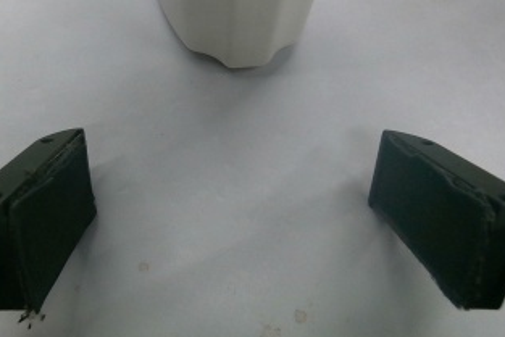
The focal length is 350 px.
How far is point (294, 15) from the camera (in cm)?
10.8
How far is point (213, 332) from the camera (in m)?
0.09
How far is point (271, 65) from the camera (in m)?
0.12
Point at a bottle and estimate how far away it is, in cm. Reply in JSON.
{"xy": [234, 4], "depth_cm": 9.7}
